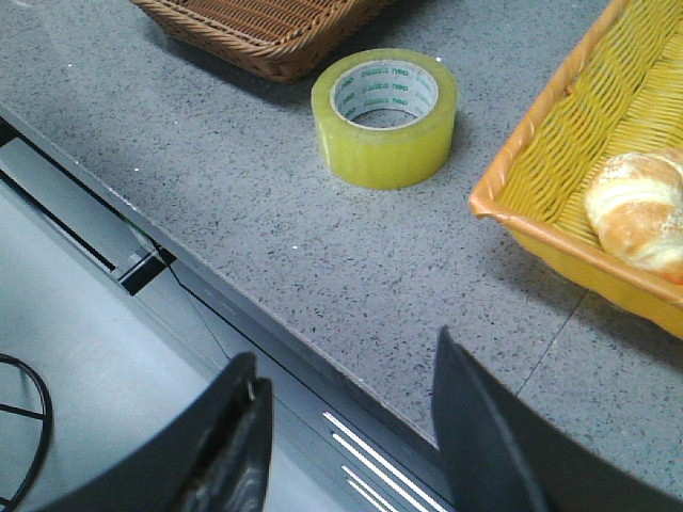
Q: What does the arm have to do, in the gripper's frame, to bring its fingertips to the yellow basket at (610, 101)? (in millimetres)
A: Right 203 millimeters, up 30 millimeters, forward 322 millimeters.
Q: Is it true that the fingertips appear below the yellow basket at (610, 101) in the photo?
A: Yes.
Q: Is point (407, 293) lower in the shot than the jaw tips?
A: No.
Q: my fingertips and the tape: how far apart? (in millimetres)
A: Around 284 millimeters.
